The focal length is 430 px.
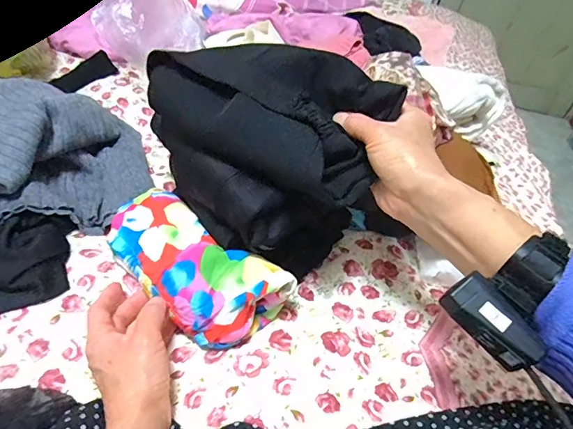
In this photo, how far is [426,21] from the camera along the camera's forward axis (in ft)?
3.97

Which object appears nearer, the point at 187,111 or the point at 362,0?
the point at 187,111

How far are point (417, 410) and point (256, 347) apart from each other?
155 mm

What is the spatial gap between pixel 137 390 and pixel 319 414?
5.95 inches

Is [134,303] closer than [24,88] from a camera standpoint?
Yes

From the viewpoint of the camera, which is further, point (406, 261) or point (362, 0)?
point (362, 0)

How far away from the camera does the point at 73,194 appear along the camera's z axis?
21.33 inches

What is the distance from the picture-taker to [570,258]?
296mm

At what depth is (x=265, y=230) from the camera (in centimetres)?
38.8

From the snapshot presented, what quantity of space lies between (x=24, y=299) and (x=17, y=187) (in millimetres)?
129

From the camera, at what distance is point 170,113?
1.443 feet

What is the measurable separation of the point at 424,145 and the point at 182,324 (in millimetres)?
275

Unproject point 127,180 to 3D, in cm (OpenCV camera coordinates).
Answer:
(-20.3, -4.4, 54.6)

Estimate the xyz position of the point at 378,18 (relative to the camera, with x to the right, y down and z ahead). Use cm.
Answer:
(25.1, -53.3, 115.9)

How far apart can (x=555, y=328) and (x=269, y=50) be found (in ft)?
1.13

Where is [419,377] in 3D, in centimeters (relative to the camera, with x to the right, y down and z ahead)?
(12.8, 15.7, 41.0)

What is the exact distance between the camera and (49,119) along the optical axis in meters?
0.52

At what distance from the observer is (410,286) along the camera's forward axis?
19.00 inches

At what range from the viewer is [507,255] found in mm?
308

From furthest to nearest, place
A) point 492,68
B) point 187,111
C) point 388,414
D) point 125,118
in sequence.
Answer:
point 492,68
point 125,118
point 187,111
point 388,414

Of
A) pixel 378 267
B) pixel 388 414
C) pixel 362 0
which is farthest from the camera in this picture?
pixel 362 0

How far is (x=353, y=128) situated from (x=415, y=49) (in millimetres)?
672

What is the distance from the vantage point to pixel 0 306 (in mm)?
412
